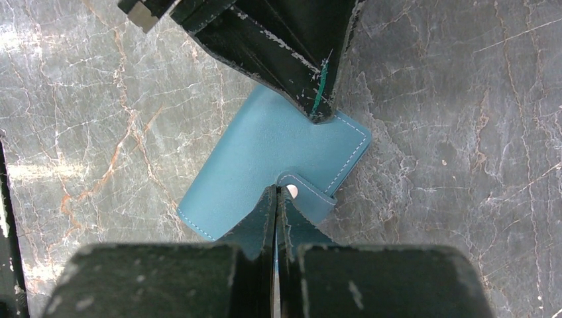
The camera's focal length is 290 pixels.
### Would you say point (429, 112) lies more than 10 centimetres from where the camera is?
yes

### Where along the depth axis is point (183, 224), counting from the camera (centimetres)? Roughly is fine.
20 centimetres or so.

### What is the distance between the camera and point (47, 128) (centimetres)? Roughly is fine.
The depth is 19 centimetres.

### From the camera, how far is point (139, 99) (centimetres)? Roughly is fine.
19 centimetres from the camera.

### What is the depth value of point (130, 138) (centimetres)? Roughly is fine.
It's 19 centimetres away.

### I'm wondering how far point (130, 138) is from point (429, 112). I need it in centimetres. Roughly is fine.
Somewhere around 19 centimetres.

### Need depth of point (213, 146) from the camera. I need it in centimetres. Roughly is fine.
Looks like 19 centimetres.

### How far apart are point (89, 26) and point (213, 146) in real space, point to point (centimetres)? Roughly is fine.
Approximately 11 centimetres.

